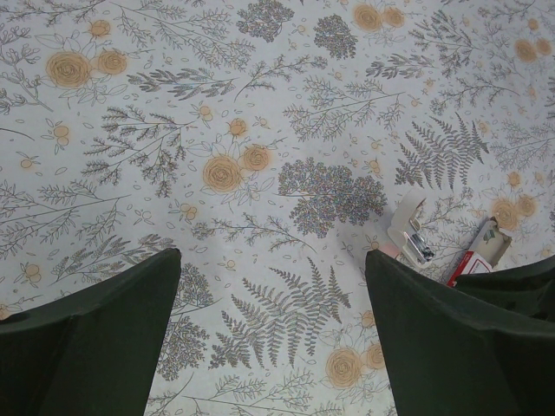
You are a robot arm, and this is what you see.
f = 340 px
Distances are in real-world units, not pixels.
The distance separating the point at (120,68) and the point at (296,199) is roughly 227 millimeters.
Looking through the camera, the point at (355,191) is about 387 millimeters away.
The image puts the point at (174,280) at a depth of 143 millimeters.
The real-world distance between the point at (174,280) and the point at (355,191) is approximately 281 millimeters.
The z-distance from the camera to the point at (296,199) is 367 millimeters.
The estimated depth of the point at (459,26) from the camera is 476 millimeters.
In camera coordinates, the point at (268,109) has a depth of 378 millimeters.
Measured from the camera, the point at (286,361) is 335 millimeters away.
